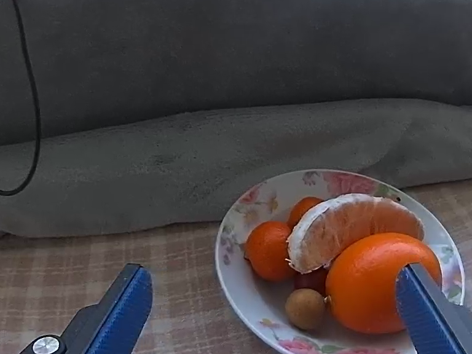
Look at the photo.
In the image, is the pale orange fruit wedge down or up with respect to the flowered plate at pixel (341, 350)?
up
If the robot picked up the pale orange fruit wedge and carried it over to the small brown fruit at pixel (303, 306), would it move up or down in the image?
down
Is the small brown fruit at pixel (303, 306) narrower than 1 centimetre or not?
nope
